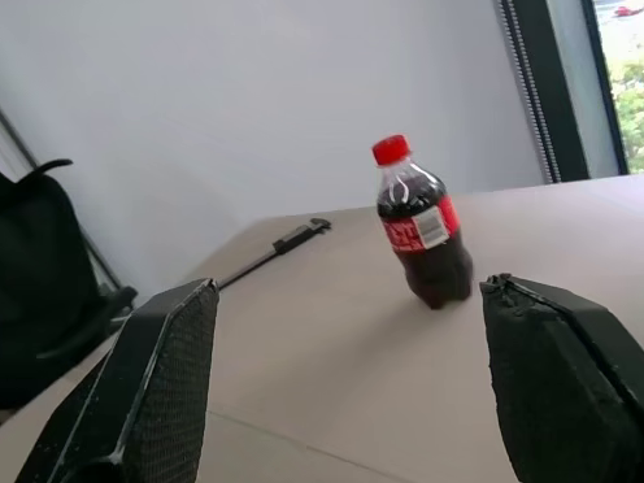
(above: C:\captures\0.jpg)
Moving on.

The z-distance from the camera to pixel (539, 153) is 78.8 cm.
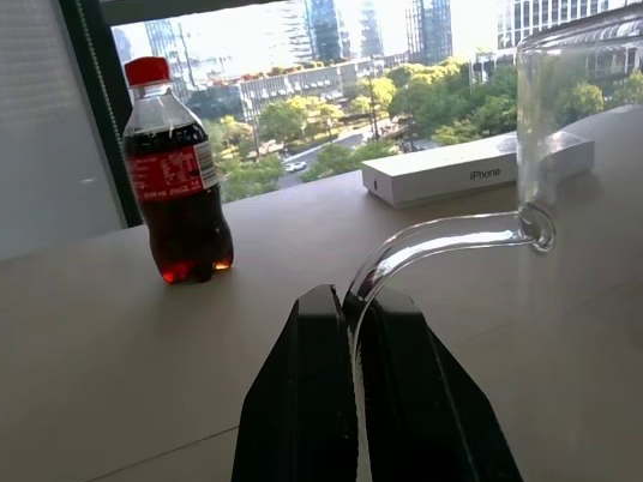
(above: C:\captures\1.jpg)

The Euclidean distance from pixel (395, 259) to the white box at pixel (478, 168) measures 38.9 cm.
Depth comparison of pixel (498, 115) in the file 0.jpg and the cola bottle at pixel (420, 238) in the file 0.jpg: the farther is pixel (498, 115) in the file 0.jpg.
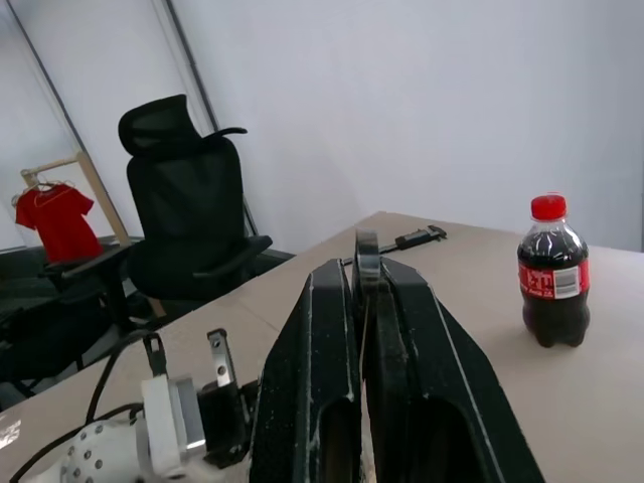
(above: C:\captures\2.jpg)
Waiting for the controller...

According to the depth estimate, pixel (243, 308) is 66.3 cm from the camera.
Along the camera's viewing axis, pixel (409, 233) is 73.7 cm out.
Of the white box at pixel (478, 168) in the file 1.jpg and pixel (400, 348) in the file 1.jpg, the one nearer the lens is pixel (400, 348) in the file 1.jpg.
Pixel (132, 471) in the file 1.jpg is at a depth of 17.1 cm.
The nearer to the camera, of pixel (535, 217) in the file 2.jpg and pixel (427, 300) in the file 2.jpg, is pixel (427, 300) in the file 2.jpg.
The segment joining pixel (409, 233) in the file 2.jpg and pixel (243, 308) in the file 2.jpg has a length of 32.8 cm.
